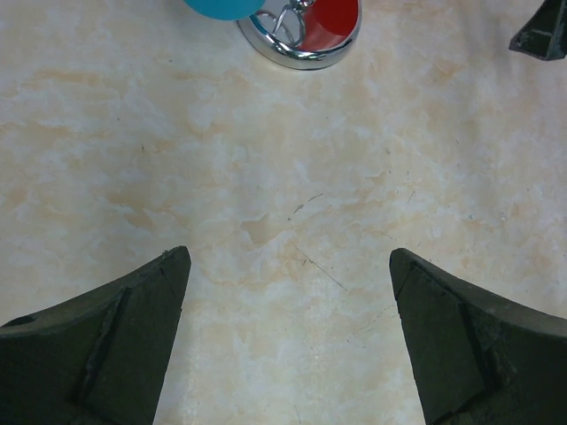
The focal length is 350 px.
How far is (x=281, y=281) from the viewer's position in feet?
1.15

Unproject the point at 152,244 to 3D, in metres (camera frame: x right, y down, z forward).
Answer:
(-0.124, 0.029, 0.316)

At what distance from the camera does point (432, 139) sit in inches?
16.73

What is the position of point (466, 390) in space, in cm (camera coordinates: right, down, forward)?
(4.4, 4.4, 8.5)

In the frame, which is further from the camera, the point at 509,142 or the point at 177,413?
the point at 509,142

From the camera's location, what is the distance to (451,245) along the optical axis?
1.375 ft

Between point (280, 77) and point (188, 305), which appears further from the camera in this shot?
point (280, 77)

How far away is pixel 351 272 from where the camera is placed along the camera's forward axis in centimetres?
37.5

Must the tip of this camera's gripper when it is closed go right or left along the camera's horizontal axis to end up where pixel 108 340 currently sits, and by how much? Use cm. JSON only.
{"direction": "left", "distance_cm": 4.5}

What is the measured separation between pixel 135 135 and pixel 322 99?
0.20 metres

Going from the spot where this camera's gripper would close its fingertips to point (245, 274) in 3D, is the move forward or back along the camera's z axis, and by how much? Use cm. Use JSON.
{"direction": "forward", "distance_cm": 19.1}

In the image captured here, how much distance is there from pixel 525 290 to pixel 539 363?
1.573 ft

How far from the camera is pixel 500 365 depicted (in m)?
0.07

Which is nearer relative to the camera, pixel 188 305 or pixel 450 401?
pixel 450 401

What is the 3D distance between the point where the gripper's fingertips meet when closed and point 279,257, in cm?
20.4

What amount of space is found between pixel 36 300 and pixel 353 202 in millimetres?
309

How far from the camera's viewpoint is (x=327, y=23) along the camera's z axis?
36.9cm

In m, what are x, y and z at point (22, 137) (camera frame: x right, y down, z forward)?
(-0.225, -0.064, 0.290)

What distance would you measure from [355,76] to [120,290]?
14.70 inches

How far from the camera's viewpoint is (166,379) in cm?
30.9

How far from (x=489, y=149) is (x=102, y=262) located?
0.47 metres

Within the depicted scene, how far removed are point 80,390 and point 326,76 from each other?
14.85 inches

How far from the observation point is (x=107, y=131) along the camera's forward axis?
31.2 cm

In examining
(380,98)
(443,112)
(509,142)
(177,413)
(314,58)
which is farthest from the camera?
(509,142)

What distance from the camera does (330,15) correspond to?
0.37 metres

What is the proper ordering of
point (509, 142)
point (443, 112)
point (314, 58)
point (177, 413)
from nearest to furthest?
1. point (177, 413)
2. point (314, 58)
3. point (443, 112)
4. point (509, 142)

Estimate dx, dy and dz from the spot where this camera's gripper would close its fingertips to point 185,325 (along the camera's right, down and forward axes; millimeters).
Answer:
(-96, 85, 169)
